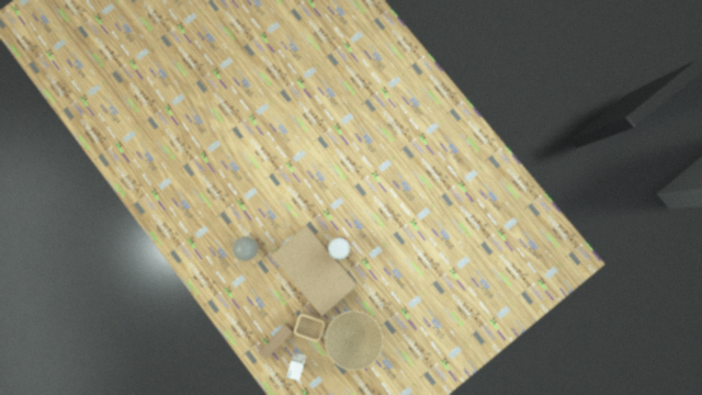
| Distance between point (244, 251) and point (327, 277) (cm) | 22.7 |
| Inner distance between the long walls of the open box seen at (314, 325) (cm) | 4.7 |
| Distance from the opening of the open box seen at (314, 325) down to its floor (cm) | 3.1 |
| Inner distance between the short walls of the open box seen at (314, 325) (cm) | 6.3 |
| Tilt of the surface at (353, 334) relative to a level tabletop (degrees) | 0 |
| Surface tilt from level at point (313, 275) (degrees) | 0 |
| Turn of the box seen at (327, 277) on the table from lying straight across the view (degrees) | 49 |
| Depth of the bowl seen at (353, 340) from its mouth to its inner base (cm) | 7.2 |
